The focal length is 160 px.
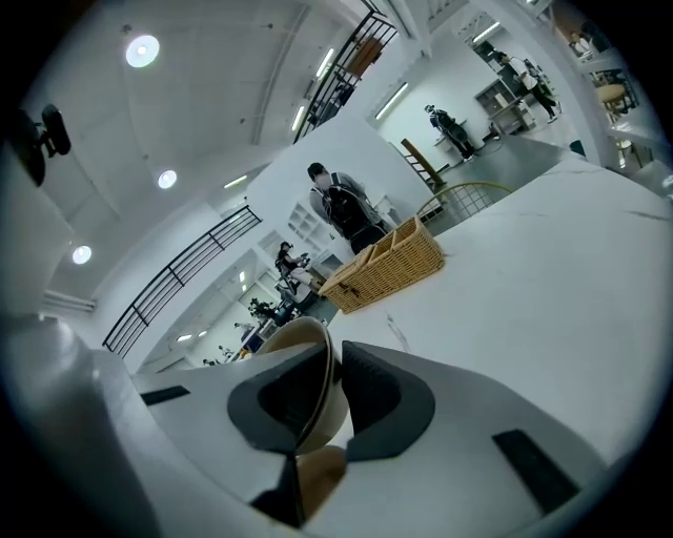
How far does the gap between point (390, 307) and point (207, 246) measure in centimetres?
539.3

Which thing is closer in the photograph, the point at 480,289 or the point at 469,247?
the point at 480,289

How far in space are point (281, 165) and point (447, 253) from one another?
364.9cm

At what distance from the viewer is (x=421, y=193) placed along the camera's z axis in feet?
6.770

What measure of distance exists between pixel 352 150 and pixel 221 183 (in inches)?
199.27

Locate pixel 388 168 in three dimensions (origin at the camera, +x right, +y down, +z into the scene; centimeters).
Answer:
(76.5, -144.1, 207.5)

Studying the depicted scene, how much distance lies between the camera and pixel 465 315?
168 millimetres

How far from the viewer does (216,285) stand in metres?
3.953

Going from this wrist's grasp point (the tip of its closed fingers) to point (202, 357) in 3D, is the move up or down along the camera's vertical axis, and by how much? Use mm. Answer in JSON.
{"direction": "down", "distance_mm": 3340}

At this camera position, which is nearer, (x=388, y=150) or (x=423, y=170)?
(x=388, y=150)

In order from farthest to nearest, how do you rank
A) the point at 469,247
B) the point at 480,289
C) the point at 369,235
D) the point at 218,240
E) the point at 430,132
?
the point at 218,240 → the point at 430,132 → the point at 369,235 → the point at 469,247 → the point at 480,289

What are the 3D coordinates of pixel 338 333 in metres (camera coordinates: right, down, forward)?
(0.003, 0.179, 0.398)

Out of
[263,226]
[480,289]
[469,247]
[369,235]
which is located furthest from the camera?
[263,226]

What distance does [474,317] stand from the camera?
154 mm

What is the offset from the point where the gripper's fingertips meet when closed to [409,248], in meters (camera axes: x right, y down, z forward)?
(0.145, -0.086, 0.178)

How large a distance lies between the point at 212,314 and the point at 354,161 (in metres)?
6.369

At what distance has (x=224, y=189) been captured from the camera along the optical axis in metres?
5.061

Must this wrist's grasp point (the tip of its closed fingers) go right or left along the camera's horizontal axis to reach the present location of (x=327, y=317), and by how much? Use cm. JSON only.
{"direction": "left", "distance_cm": 15.1}

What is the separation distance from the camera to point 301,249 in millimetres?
4370

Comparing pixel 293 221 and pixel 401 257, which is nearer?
pixel 401 257

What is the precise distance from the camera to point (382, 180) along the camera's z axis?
7.335 feet

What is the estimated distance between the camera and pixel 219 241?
13.646 feet

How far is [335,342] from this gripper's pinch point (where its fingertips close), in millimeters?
299

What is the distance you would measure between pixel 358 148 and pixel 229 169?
5.339m

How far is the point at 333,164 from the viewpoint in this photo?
2.431m

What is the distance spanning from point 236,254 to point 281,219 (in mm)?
1716

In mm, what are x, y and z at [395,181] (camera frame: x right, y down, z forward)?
(888, -1274, 2142)
